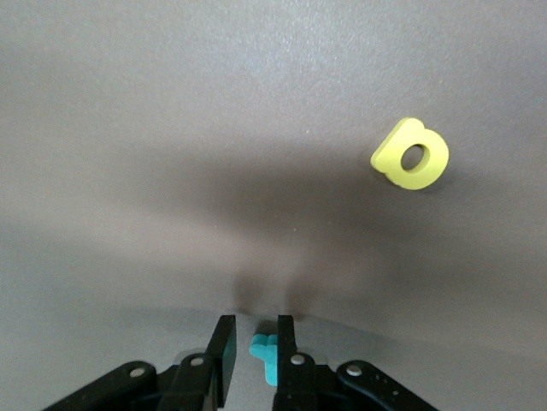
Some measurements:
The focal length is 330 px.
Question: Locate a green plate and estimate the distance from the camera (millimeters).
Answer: No green plate in view, so I can't say.

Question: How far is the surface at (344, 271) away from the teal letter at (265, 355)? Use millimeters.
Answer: Roughly 54 mm.

